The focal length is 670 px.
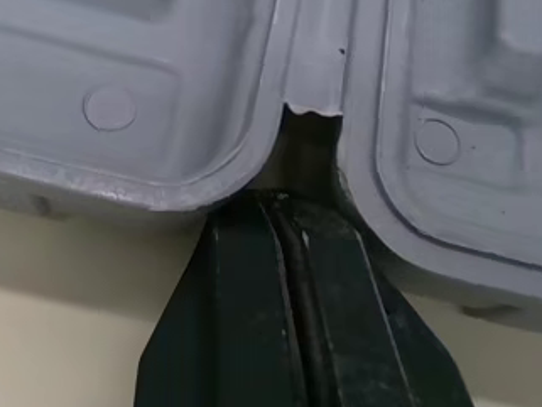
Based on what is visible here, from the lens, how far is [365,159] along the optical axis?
3.24 inches

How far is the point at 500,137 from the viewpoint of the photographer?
0.360 ft

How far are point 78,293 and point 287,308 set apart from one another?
0.035 m

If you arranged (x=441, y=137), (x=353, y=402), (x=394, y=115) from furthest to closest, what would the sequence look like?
(x=441, y=137), (x=394, y=115), (x=353, y=402)

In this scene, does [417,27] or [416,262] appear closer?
[416,262]

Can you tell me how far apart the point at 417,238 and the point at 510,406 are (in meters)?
0.035

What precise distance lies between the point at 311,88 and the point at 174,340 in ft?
0.121

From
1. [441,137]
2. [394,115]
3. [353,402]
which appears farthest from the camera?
[441,137]

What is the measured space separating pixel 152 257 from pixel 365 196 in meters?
0.033

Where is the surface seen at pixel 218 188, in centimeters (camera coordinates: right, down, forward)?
(-0.6, -0.2, 7.6)

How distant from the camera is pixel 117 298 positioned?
93mm

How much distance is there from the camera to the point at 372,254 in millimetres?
84

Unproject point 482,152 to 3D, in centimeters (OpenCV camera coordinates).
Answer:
(3.4, -0.8, 10.8)

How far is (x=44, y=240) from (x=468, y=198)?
0.058 m

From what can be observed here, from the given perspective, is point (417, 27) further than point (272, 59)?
Yes

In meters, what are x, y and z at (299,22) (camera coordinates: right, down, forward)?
(0.004, -0.025, 0.091)

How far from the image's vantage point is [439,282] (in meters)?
0.082

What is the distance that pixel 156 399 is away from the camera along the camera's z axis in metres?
0.064

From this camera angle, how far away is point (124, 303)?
0.304 feet

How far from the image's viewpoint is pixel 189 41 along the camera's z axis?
10.4 cm

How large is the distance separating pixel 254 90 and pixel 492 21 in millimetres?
48

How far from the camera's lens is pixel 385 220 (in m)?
0.079

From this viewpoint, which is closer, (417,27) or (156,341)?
(156,341)
